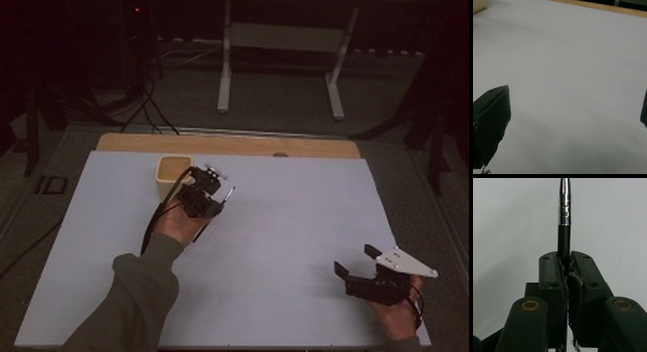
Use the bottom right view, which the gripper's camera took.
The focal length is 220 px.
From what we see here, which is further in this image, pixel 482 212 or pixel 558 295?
pixel 482 212

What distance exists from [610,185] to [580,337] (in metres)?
0.184

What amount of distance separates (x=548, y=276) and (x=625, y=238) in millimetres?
147

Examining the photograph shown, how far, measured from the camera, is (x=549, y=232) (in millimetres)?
206

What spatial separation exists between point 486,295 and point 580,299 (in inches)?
5.02

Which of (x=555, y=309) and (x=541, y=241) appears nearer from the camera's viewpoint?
(x=555, y=309)

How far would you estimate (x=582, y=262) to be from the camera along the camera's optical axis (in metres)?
0.097

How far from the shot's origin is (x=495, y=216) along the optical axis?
0.204 m

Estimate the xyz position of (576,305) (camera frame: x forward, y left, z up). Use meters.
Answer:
(0.085, -0.006, -0.016)

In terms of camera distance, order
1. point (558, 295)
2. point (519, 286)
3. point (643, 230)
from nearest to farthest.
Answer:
point (558, 295), point (519, 286), point (643, 230)

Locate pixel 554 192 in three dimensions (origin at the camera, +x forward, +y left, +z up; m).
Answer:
(0.217, 0.006, 0.072)

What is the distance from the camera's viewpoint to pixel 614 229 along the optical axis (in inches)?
8.45

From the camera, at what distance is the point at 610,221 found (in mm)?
216

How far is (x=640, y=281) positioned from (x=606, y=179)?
0.353ft

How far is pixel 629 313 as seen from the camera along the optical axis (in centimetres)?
7.2

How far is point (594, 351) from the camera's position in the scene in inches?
7.34

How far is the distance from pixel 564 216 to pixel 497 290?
0.114 m

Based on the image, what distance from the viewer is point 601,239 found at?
211 millimetres

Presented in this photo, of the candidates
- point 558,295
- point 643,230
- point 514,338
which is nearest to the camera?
point 514,338

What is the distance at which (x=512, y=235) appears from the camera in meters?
0.202

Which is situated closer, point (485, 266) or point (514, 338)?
point (514, 338)

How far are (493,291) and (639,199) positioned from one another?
0.168 metres

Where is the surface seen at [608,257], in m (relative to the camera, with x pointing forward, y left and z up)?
(0.207, -0.044, 0.007)
